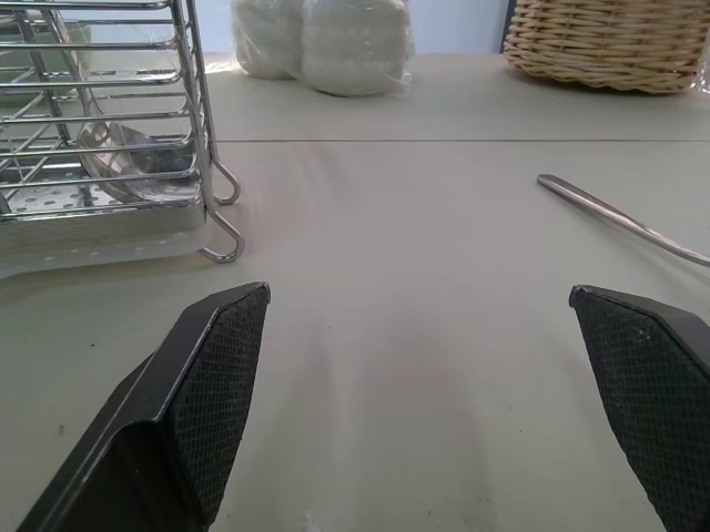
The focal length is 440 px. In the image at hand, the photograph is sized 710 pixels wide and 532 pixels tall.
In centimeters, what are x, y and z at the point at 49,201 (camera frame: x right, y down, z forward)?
(-11.7, -2.5, 16.8)

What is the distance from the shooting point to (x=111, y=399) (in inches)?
2.39

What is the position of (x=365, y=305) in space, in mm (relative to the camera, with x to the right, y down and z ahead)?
(6, 15, 159)

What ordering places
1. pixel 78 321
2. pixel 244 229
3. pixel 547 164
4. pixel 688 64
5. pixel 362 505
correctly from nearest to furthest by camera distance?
pixel 362 505, pixel 78 321, pixel 244 229, pixel 547 164, pixel 688 64

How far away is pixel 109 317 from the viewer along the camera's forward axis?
15.0 centimetres

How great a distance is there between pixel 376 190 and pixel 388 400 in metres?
0.139

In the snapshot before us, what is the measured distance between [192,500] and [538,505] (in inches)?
3.11

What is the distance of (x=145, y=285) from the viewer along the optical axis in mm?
165

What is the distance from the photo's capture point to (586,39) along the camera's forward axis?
1.357 ft

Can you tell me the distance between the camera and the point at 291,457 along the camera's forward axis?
10.9cm

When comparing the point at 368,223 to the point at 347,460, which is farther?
the point at 368,223

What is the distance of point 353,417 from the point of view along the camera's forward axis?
0.120m

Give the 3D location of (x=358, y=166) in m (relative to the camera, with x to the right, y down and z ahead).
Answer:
(0.005, -0.059, 0.264)

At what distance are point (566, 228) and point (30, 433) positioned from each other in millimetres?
218

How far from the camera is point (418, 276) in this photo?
0.175 meters

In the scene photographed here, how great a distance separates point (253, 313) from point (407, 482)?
0.056 metres

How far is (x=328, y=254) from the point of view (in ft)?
0.609

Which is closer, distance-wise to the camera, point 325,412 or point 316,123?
point 325,412

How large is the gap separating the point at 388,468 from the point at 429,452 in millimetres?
12

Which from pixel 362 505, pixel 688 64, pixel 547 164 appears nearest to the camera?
pixel 362 505

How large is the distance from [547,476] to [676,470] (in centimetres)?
4.4

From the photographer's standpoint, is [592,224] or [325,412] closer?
[325,412]

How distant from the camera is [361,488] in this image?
0.104 m
